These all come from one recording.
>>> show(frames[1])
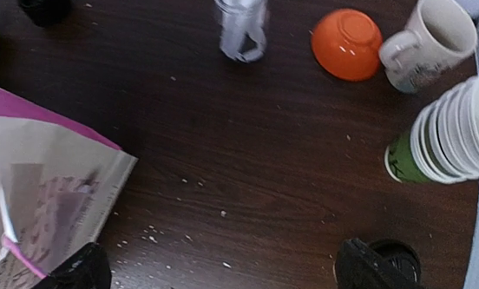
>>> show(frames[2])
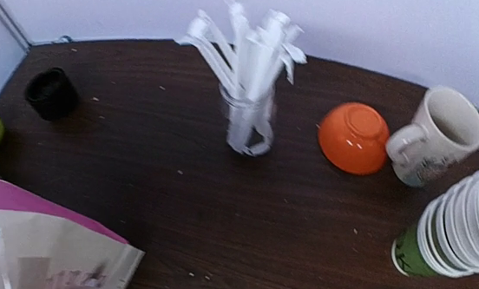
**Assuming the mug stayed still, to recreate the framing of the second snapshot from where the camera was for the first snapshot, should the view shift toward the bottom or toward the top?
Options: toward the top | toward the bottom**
toward the top

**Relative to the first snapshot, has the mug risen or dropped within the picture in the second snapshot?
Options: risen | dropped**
dropped

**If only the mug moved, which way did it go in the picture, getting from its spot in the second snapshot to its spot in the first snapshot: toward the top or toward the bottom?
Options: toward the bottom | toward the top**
toward the top

